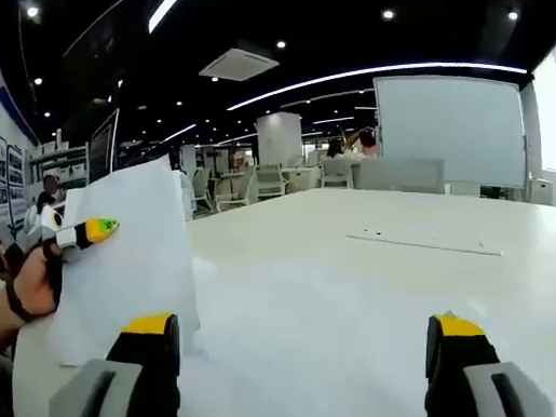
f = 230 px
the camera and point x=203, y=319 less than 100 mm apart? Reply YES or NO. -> NO
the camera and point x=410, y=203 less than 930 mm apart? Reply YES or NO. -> YES
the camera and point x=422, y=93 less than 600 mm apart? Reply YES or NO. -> NO
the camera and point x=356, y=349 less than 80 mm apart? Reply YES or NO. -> NO
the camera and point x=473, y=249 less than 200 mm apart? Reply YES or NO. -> NO
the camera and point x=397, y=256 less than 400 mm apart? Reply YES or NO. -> YES
